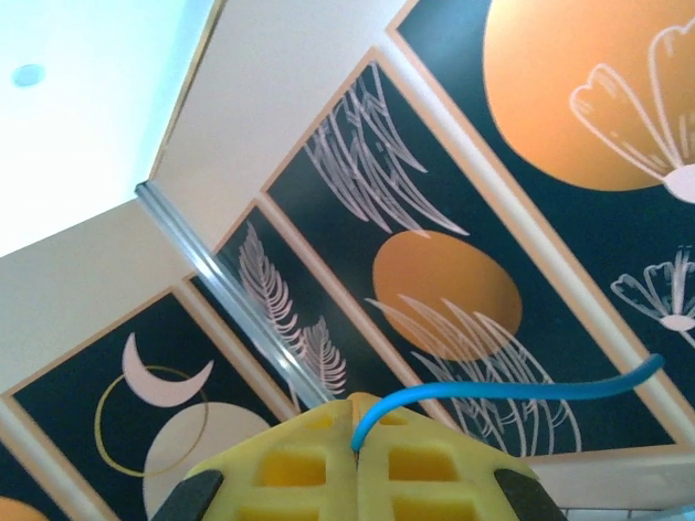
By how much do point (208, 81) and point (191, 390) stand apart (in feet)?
1.823

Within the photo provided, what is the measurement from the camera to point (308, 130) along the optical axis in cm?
62.5

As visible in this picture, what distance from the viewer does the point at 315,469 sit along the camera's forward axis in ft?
0.237

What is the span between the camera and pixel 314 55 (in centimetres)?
56.1

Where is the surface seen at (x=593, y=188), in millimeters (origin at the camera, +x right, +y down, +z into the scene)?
(256, -75, 452)

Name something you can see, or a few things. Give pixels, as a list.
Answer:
- blue wire (512, 389)

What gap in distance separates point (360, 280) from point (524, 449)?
14.97 inches

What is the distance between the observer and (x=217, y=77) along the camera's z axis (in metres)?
0.675

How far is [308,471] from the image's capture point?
2.85 inches

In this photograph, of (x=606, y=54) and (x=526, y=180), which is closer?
(x=606, y=54)

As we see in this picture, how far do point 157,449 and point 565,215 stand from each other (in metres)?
0.743

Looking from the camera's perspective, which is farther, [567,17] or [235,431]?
[235,431]

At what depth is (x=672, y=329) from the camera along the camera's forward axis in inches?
18.84

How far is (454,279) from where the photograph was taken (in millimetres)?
612

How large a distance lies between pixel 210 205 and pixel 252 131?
0.720 feet

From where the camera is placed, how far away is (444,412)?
765mm

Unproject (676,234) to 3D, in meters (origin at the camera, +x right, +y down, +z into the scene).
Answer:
(0.327, -0.026, 0.431)

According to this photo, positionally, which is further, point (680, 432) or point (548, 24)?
point (680, 432)
